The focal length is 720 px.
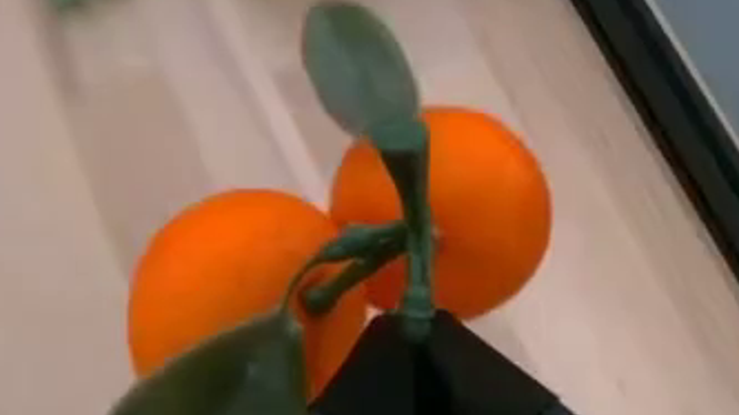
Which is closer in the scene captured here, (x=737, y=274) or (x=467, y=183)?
(x=467, y=183)

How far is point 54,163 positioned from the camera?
0.312 m

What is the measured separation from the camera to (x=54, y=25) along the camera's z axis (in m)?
0.329

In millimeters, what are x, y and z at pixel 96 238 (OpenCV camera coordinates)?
(-117, 13, 304)

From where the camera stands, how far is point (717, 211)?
32.3 cm

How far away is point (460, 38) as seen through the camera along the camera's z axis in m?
0.341

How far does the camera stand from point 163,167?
31.5 centimetres

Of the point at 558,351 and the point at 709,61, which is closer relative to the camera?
the point at 558,351

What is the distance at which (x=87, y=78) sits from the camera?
323 millimetres

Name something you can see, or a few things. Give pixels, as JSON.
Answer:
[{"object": "oranges", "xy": [231, 285]}]

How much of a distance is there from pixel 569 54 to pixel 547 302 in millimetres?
118

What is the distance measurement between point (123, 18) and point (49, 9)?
0.035 meters

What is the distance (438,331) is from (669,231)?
25.6 cm

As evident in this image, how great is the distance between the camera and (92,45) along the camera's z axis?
1.076ft

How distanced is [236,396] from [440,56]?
0.872ft

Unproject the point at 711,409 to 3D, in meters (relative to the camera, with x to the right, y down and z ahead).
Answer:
(0.142, 0.084, 0.303)

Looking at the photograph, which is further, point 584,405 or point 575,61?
point 575,61

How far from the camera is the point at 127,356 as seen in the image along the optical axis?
0.292m
